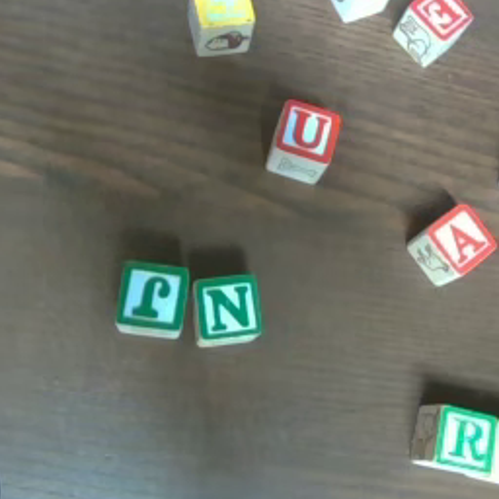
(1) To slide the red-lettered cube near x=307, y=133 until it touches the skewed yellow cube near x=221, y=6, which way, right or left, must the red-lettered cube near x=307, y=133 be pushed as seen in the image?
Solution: left
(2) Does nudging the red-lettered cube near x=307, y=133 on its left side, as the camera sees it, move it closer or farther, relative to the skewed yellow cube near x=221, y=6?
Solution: farther
